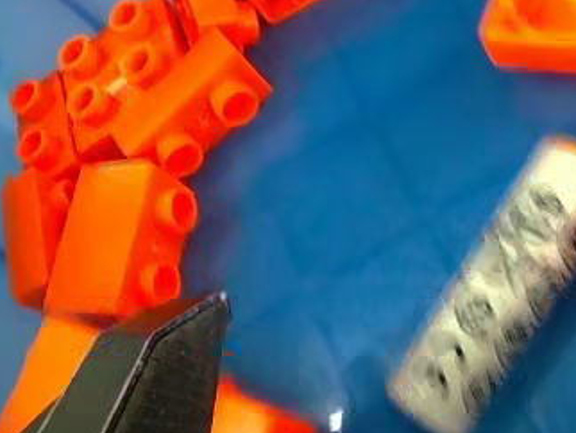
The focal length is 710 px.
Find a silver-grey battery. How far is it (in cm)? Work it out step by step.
Pixel: (564, 197)
Endpoints: (465, 262), (546, 314)
Size in the image = √((546 - 465)² + (314 - 262)²) = 96 px
Actual size ≈ 1.5 cm
Depth = focal length × actual size / size in the image = 710 × 1.5 / 96 = 11.1 cm
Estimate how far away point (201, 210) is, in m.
0.153
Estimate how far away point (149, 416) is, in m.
0.071
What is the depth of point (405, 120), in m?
0.140
